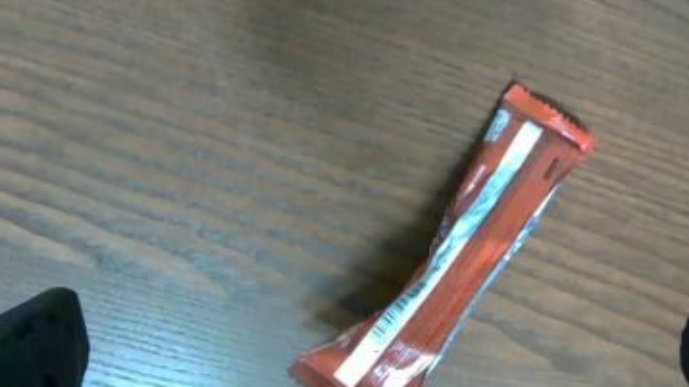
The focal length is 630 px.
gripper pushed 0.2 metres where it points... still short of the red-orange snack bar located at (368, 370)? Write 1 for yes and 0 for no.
0
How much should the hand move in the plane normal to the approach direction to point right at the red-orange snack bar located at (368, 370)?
0.006 metres left / 0.140 metres down
